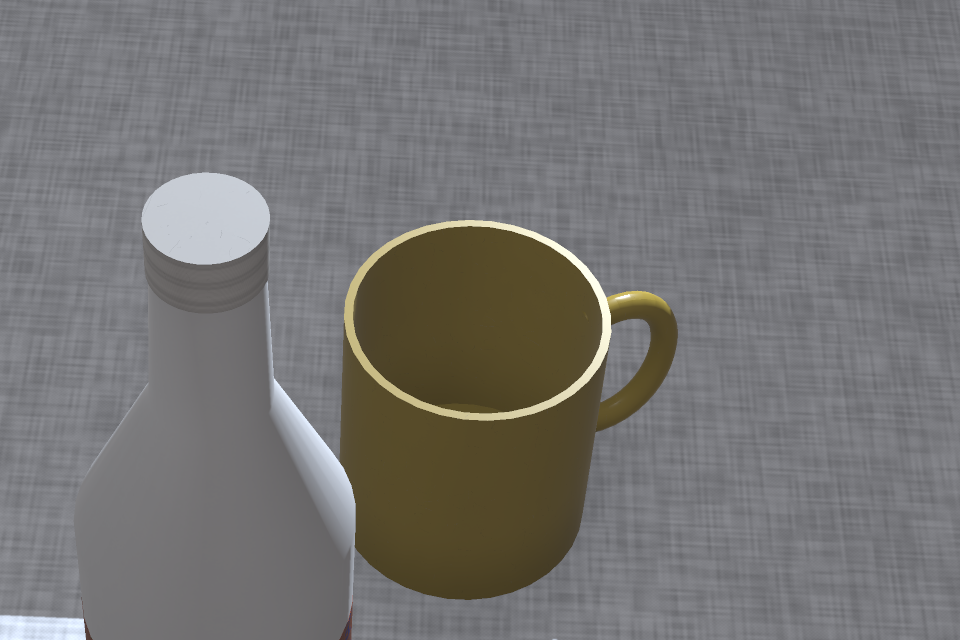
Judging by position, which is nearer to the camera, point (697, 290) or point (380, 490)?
point (380, 490)

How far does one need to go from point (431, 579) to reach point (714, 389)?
151mm

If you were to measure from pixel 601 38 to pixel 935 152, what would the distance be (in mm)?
156

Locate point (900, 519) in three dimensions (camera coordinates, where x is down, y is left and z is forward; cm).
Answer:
(7.5, -15.8, 89.2)

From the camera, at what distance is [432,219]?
38.60 inches

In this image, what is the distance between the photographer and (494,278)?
2.810ft

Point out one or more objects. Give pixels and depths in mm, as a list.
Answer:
- bottle [213, 453]: 596 mm

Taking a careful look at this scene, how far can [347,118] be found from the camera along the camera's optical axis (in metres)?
1.02

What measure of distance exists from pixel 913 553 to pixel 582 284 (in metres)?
0.17

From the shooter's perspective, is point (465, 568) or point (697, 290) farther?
point (697, 290)

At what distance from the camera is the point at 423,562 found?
84.2 centimetres

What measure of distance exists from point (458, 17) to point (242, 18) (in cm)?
9.6

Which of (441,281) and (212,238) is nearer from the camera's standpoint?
(212,238)

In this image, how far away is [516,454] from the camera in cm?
79.6

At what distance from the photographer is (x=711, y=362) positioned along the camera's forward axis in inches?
36.93

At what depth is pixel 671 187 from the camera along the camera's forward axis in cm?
100.2

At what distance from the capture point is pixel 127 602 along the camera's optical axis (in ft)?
2.04

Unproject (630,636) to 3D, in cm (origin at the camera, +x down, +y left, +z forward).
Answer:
(11.3, -5.4, 84.9)
